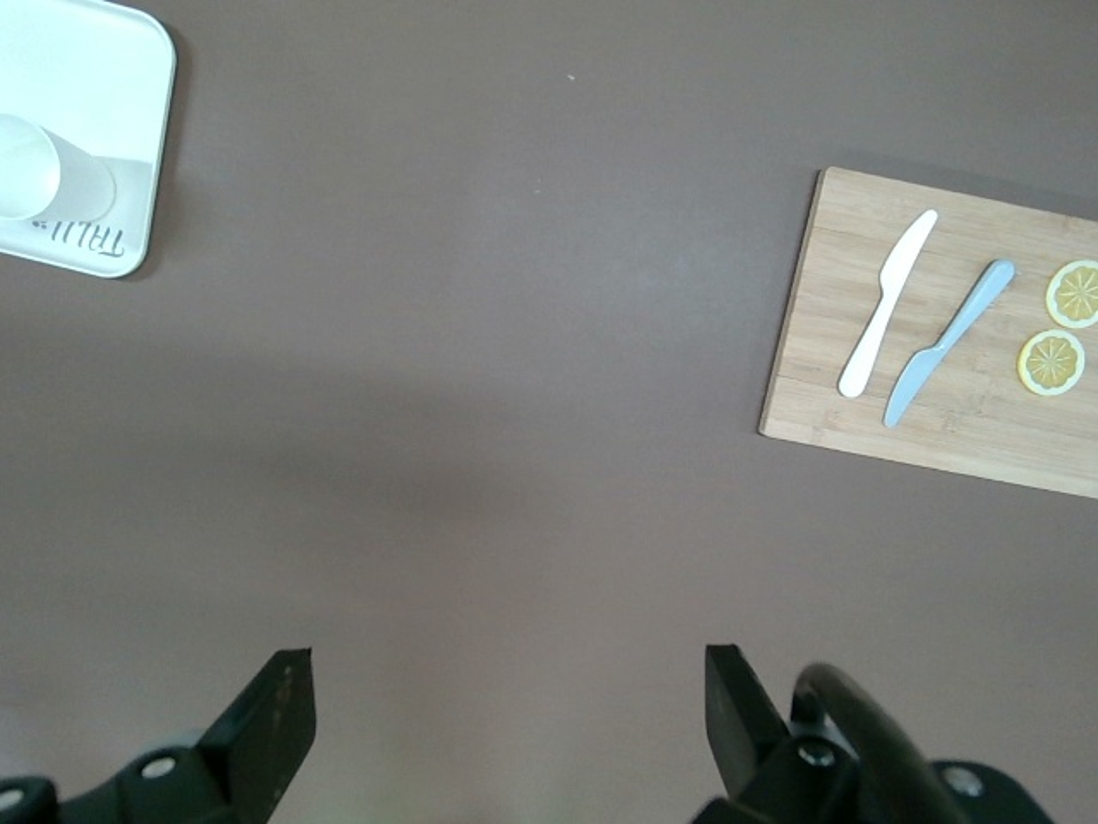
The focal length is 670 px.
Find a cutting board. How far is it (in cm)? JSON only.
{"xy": [973, 421], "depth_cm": 60.3}
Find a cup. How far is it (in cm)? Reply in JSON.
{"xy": [52, 181], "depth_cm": 53.5}
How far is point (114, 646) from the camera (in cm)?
63.3
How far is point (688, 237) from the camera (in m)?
0.58
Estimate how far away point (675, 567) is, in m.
0.63
